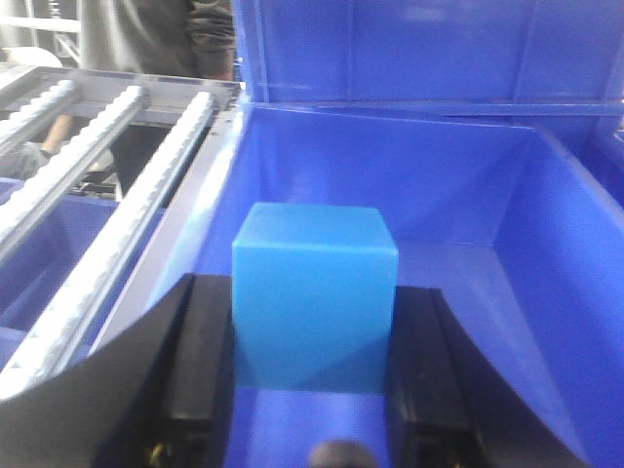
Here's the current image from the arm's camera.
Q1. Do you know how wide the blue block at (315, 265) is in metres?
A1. The blue block at (315, 265): about 0.033 metres.

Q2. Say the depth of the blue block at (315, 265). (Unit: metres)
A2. Depth: 0.098 metres.

